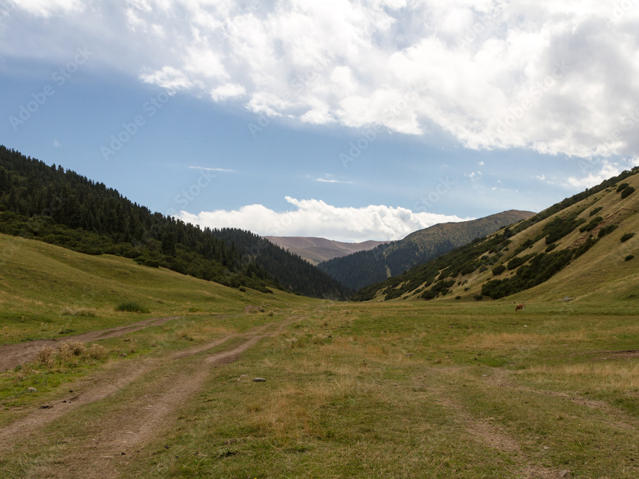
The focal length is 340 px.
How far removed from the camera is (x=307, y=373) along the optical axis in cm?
1525

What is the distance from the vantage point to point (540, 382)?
498 inches

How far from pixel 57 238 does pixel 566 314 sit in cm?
9528

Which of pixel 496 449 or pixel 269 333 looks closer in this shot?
pixel 496 449

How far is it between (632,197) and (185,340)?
3036 inches

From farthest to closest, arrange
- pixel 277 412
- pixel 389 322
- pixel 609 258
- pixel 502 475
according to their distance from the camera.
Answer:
pixel 609 258 > pixel 389 322 > pixel 277 412 > pixel 502 475

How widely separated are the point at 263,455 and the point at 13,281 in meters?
43.1

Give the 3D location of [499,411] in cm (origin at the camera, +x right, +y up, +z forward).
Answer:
(493, -469, 902)

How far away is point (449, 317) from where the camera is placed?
36184 mm

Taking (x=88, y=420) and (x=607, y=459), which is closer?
(x=607, y=459)

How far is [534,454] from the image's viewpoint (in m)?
6.25

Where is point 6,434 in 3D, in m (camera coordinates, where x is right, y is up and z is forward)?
(-7.17, -4.49, 8.01)

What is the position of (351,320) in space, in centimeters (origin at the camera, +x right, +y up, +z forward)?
(367, -931, 3845)

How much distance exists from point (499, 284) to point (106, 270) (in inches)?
2736

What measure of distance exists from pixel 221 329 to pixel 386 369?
2024 cm

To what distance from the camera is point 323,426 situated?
8.01 metres

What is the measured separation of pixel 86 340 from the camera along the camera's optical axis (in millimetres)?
23272

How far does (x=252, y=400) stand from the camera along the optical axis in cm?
1026

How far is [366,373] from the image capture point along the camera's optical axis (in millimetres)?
15100

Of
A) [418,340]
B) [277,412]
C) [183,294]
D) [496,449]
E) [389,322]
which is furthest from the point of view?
[183,294]

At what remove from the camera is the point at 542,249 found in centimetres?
6578

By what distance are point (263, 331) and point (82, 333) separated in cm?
1400
